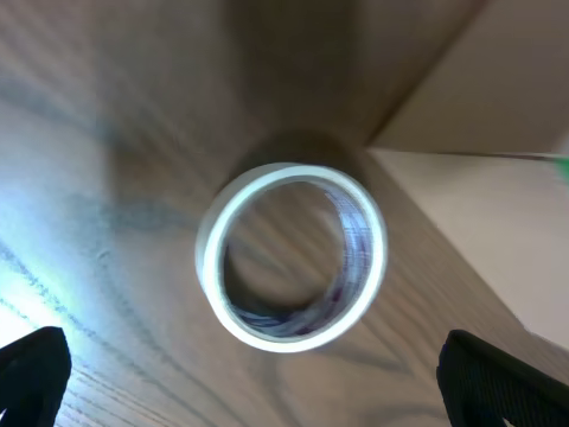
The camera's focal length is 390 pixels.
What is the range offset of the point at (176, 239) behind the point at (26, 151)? about 3 cm
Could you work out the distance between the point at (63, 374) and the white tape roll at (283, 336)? about 12 cm
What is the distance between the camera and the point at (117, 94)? about 16 cm
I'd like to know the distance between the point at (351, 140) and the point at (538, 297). about 14 cm
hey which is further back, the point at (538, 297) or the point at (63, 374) the point at (538, 297)
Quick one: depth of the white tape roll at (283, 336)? about 20 cm
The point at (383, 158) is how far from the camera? about 21 cm
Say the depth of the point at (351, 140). about 20 cm
